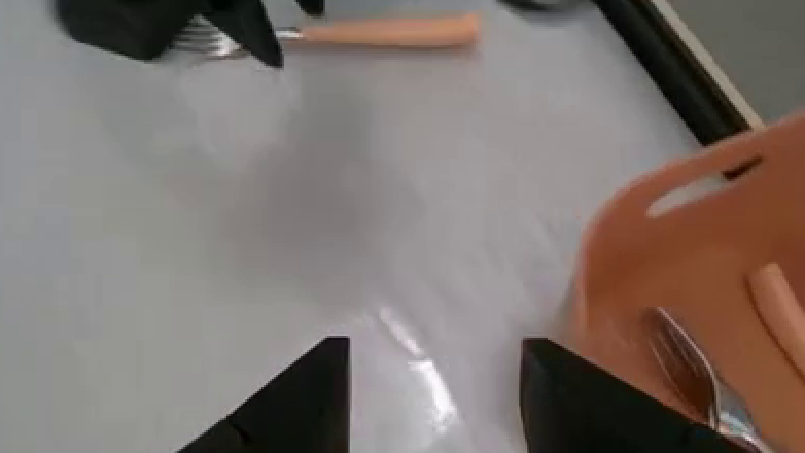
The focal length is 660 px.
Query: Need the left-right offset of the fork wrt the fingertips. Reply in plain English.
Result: 40 millimetres to the right, more or less.
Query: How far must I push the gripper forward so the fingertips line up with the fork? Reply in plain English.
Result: 341 millimetres ahead.
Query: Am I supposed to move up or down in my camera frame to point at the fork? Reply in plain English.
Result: Head up to aim at the fork.
